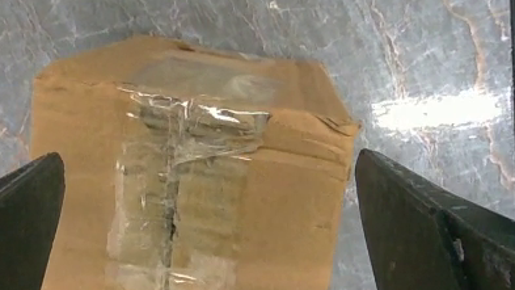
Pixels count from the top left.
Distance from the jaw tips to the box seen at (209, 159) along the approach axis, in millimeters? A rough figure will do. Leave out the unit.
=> 13
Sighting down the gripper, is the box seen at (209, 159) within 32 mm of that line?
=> Yes.
